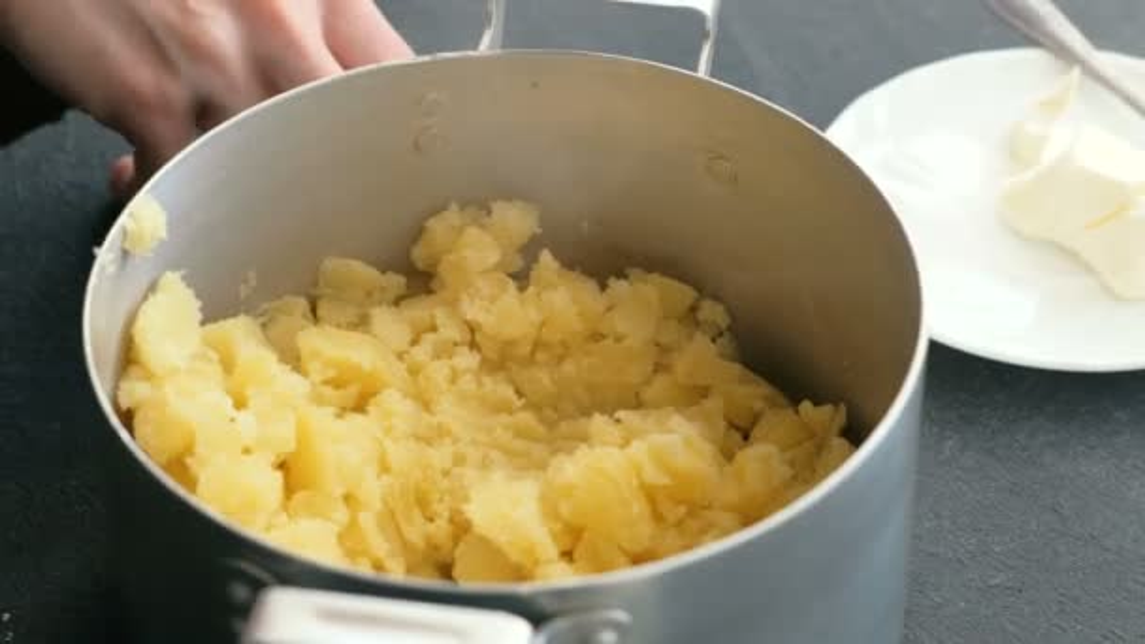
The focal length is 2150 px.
### Pixel <857, 515> or pixel <756, 225>: which one is nearer the camera? Return JSON.
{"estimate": "pixel <857, 515>"}

### Find the depth of the pot rim. In inches, please. Return JSON.
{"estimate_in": 21.4}

### How far into the scene is pixel <486, 279>, counting from the camera in inches? Return JSON.
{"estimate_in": 31.0}

### what depth is pixel <955, 518> at
In inches, please. Return JSON.
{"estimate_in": 30.9}

### So how far is pixel <857, 515> from the pot rim at <548, 584> in inches? Return JSON.
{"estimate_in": 3.7}

### how far is pixel <955, 518> from pixel <756, 225> in real life
In inches, please. Return JSON.
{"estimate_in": 5.2}

